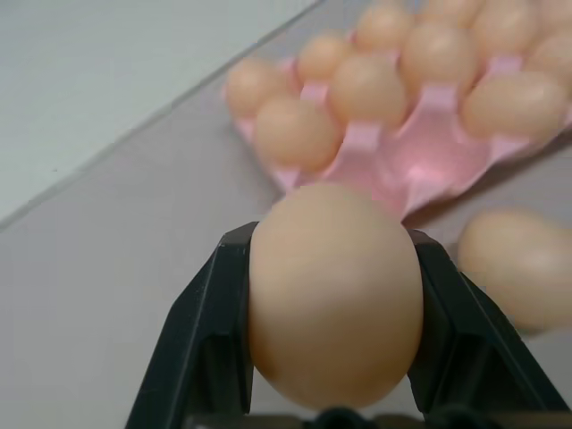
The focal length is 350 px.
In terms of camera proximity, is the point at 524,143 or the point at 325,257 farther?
the point at 524,143

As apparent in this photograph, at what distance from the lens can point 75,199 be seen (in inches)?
8.01

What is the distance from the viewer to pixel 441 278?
2.76 inches

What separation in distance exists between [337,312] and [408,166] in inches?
4.91

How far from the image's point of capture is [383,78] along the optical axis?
0.17 meters

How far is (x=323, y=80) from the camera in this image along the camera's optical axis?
19.0 cm

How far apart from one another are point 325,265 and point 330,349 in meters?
0.01

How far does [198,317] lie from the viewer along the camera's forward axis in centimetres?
6.1

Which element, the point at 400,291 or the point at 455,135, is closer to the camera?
the point at 400,291

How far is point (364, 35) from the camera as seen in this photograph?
0.684 feet

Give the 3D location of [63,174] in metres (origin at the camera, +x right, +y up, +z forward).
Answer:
(-0.140, 0.026, 0.219)

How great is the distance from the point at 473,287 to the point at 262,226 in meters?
0.04

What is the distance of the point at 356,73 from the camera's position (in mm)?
167

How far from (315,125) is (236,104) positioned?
0.05 metres

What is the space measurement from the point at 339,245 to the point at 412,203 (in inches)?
3.35

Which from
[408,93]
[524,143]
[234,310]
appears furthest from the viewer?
[408,93]

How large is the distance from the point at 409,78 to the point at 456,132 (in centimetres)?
4.0

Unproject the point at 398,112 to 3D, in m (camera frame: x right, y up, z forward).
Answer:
(0.055, 0.050, 0.170)

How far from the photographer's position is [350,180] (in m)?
0.16

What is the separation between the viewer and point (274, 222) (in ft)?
0.24

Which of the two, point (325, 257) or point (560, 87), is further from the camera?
point (560, 87)

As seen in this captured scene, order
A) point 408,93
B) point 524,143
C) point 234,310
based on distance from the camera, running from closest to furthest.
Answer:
1. point 234,310
2. point 524,143
3. point 408,93

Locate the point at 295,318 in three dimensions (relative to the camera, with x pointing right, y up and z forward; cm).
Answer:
(0.2, -1.9, 6.4)
